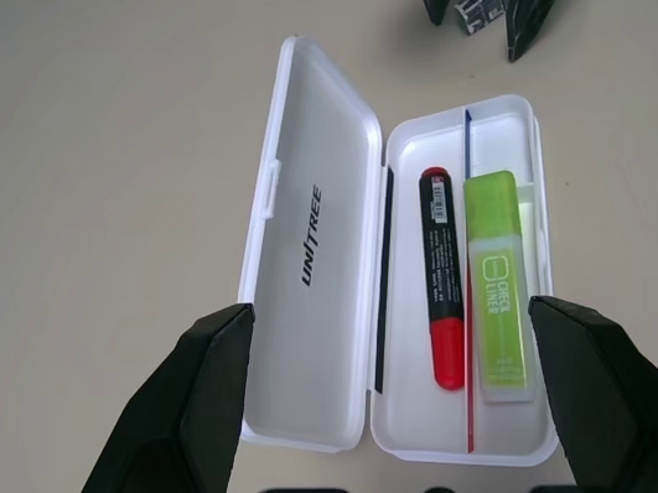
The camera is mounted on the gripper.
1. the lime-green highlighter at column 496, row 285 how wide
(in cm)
about 2.4cm
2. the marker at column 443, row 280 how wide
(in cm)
about 1.7cm
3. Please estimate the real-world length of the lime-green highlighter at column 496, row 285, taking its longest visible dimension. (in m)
about 0.111m
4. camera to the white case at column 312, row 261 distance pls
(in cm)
about 23.6cm
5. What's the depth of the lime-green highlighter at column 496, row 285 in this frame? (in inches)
about 9.1in
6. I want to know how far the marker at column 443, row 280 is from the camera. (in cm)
about 24.8cm
